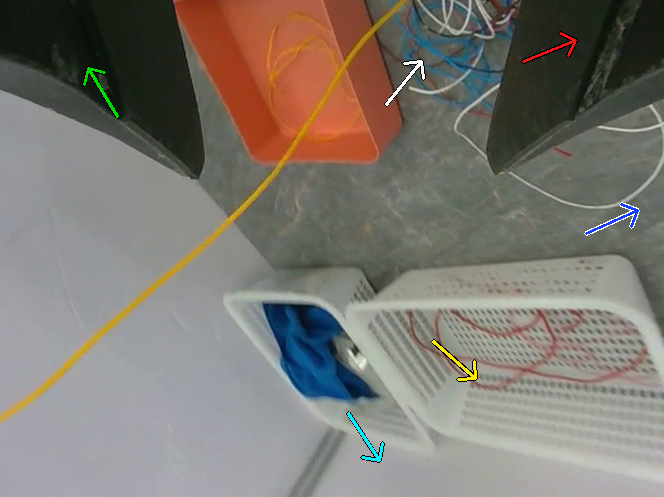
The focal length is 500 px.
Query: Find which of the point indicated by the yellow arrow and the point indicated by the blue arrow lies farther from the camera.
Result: point indicated by the yellow arrow
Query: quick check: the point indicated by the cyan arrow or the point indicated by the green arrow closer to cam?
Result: point indicated by the green arrow
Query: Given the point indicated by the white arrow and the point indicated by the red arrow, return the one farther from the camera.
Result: point indicated by the white arrow
